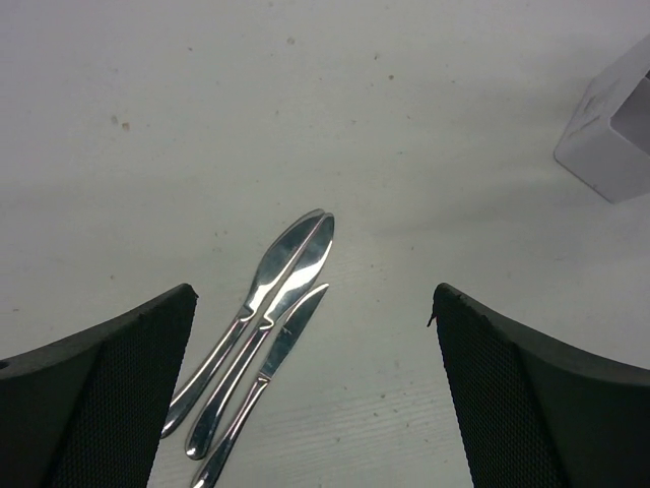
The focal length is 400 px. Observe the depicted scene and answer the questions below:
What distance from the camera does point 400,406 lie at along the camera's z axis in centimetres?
33.5

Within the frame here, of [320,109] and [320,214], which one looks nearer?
[320,214]

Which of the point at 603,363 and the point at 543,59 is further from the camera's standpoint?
the point at 543,59

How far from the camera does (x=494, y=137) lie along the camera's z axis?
419 millimetres

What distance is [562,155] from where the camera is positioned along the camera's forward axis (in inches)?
16.49

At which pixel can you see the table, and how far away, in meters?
[305, 102], 0.383 meters

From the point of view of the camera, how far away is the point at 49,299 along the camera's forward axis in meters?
0.300

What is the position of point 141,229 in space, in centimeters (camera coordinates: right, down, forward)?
(-15.7, -1.5, 32.5)

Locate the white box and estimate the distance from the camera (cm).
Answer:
(609,131), 36.3 cm

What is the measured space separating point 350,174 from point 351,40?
5.98 inches

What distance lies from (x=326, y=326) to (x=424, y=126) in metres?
0.225

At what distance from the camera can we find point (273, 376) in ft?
1.049

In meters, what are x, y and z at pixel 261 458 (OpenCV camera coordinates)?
(-0.054, 0.163, 0.304)

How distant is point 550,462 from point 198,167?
13.18 inches

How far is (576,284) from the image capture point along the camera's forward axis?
39.8 centimetres

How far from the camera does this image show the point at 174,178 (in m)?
0.341

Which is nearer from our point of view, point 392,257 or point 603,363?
point 603,363

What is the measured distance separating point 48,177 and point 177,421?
0.729ft

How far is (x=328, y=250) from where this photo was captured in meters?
0.353
